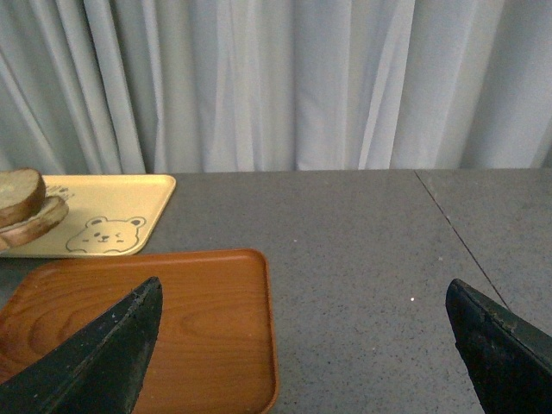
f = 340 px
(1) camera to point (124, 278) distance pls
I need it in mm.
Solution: About 442 millimeters from the camera.
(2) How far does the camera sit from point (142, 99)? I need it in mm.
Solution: Looks like 614 millimeters.
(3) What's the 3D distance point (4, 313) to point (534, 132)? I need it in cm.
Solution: About 86.6 centimeters.
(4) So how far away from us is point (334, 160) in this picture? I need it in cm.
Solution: Roughly 66.3 centimeters from the viewpoint.
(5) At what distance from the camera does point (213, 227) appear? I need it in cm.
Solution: It's roughly 53.3 centimeters from the lens.
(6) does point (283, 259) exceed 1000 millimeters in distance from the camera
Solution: no
